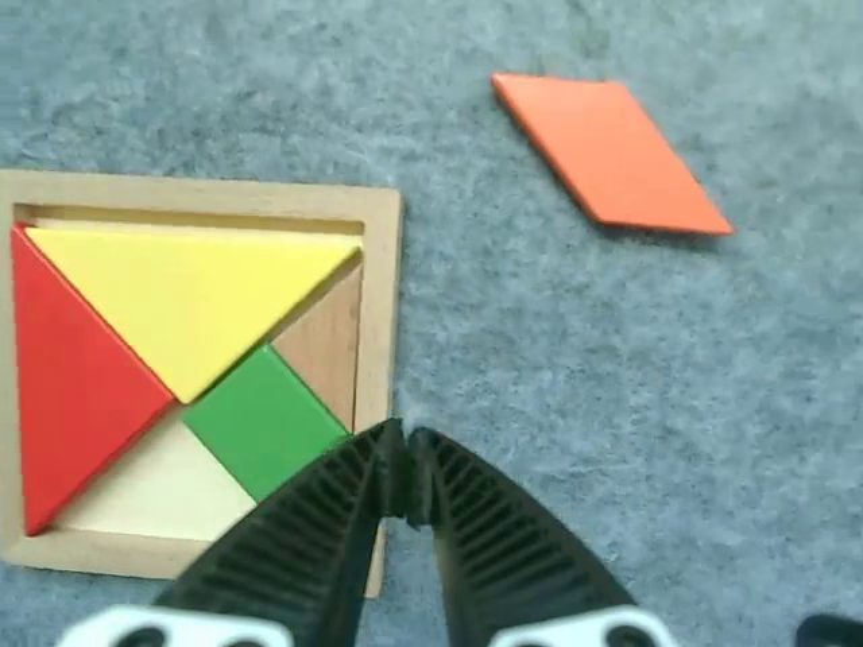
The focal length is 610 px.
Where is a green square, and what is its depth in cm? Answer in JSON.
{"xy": [264, 421], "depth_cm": 17.5}
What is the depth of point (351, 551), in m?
0.094
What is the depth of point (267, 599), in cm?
8.0
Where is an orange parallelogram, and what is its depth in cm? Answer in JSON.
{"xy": [610, 151], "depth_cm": 15.8}
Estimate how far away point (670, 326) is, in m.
0.171
